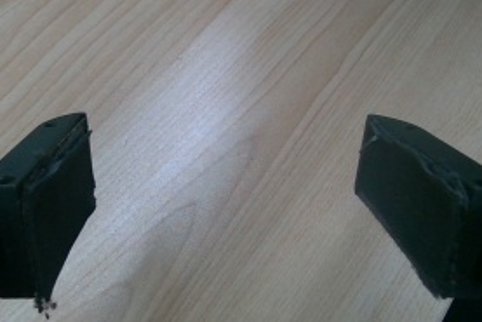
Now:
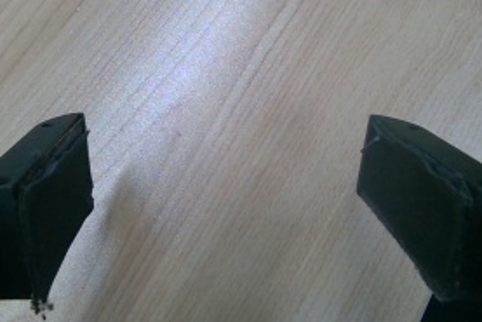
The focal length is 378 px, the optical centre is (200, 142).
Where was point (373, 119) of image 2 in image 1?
on the gripper
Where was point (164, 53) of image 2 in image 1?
[242, 97]
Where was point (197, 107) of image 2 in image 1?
[266, 140]
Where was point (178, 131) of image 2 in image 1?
[250, 157]
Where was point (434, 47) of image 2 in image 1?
[455, 114]
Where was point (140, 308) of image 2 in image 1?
[212, 290]
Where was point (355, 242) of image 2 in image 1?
[387, 259]
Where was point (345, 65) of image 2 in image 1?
hidden
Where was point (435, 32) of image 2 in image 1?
[457, 102]
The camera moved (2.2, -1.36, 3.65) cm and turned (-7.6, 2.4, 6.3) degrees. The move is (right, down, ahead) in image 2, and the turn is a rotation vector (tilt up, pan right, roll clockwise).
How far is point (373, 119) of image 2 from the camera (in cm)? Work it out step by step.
In image 1: it moves with the camera, so can't triangulate
Depth by eye ≈ 9.7 cm
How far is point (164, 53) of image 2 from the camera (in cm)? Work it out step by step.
In image 1: (242, 97)
Lens distortion: small
Corrected for the turn = (242, 97) rotated by (7.6, -2.4, -6.3) degrees = (219, 42)
Shift in x = 219 - 164 = 55 px
Pixels from centre = 219 - 200 = 19 px
Depth = (focal length * move right - pixels from centre * move ahead) / shift = (378 * 2.2 - 19 * 3.65) / 55 = (831.6 - 69.35) / 55 = 762.25 / 55 = 13.9 cm
